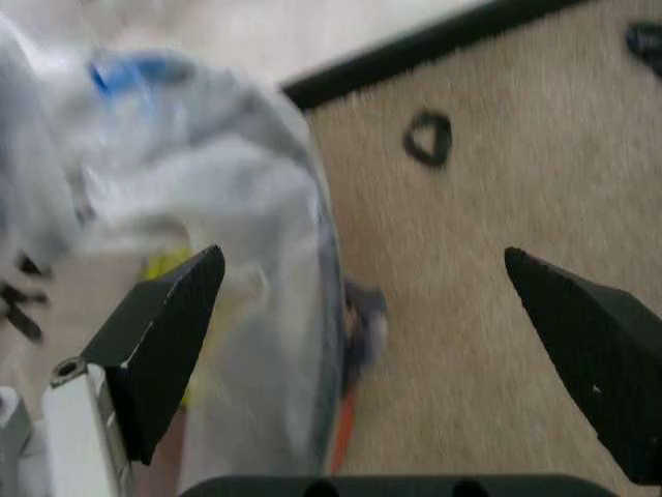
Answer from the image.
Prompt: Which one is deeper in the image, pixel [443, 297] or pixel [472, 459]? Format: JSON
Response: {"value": "pixel [443, 297]"}

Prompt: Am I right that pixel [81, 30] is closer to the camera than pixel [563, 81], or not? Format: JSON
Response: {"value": true}

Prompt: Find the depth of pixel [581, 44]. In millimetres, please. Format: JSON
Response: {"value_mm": 438}

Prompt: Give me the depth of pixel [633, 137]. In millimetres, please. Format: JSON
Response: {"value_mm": 392}

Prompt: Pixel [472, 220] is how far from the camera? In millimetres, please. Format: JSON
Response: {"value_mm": 404}

